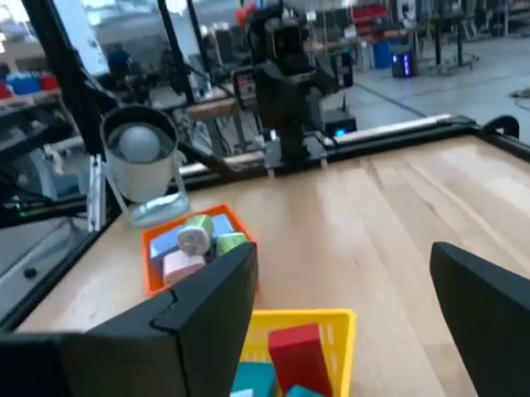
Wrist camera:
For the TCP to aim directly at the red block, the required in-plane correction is 0.023 m to the left and 0.116 m down.
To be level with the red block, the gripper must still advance 0.080 m.
